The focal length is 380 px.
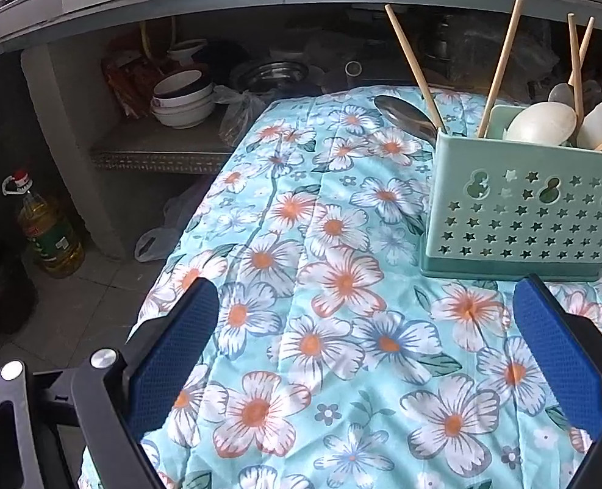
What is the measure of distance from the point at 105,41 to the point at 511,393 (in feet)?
3.45

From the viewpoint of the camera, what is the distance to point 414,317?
28.6 cm

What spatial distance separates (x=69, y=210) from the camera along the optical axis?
102.7 centimetres

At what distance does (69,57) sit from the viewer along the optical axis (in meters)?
0.67

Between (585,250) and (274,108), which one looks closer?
(585,250)

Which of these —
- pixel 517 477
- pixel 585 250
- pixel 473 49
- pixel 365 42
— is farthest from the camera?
pixel 365 42

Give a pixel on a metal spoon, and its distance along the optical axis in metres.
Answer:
(403, 113), 0.282 metres

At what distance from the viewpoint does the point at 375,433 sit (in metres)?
0.23

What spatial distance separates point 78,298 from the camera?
3.143 feet

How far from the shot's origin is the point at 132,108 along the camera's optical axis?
2.851ft

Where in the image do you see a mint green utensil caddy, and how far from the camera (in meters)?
(538, 199), 0.238 meters

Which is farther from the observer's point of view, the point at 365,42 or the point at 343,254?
the point at 365,42

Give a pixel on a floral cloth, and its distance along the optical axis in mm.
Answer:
(352, 369), 258 mm

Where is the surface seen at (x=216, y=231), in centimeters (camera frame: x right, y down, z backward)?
(-8.7, -1.2, -38.0)

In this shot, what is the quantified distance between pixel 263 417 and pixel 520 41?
0.67 m

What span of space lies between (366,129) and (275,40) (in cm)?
58.0

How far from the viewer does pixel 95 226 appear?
0.97 meters

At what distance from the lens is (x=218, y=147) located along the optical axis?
2.477 feet

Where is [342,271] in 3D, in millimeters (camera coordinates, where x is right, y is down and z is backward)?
(34, 23, -313)

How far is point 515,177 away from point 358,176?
0.19 metres
